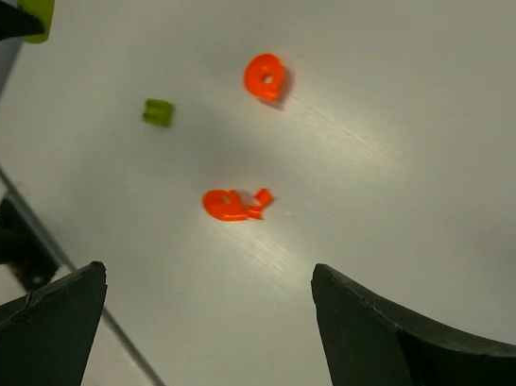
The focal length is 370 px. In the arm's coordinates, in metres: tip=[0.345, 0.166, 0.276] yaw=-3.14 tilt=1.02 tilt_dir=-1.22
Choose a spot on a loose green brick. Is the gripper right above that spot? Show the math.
Loose green brick: at (158, 112)
Where the gripper would land: (342, 255)
Gap right in the image ~ -0.227 m
Gap up in the image ~ 0.182 m
Image right, in the arm's axes = (cos(yaw), sin(yaw)) = (cos(-3.14), sin(-3.14)) = (-1.000, -0.002)
Image up, in the arm's axes = (-sin(yaw), cos(yaw)) = (0.002, -1.000)
Move = gap right * image right + gap up * image up = -0.227 * (-1.000, -0.002) + 0.182 * (0.002, -1.000) = (0.227, -0.182) m
New position = tip + move = (0.345, 0.166) + (0.227, -0.182) = (0.572, -0.016) m
Length of the move = sqrt(0.227**2 + (-0.182)**2) = 0.291 m
Lined up (within 0.02 m)? 0.291 >= 0.02, so no
